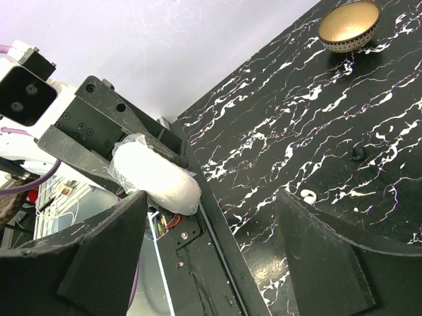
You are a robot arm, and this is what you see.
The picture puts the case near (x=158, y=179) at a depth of 5.8 inches.
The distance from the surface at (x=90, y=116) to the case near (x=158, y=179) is 4.6 inches.
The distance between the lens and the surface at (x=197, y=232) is 20.1 inches.
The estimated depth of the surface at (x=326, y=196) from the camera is 16.7 inches.
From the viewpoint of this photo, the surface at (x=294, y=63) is 23.6 inches away.
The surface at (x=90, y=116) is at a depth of 8.8 inches.
